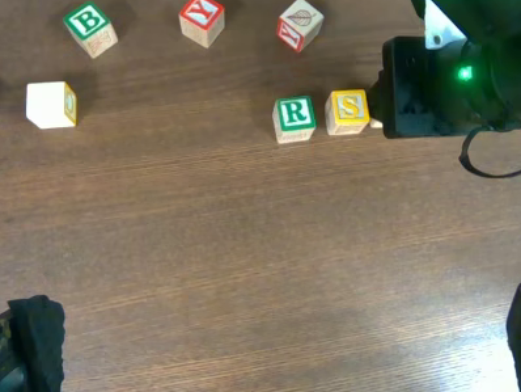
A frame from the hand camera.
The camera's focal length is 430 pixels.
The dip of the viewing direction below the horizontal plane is 78 degrees.
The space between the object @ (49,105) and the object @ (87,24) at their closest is 40 mm.
